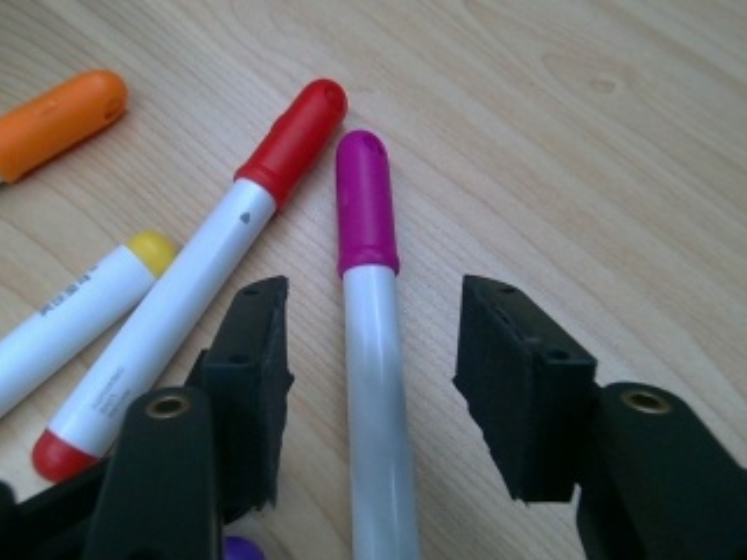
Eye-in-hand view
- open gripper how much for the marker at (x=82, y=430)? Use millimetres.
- 13 millimetres
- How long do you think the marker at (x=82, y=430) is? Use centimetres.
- 13.4 centimetres
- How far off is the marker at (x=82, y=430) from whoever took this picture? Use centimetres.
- 11.9 centimetres
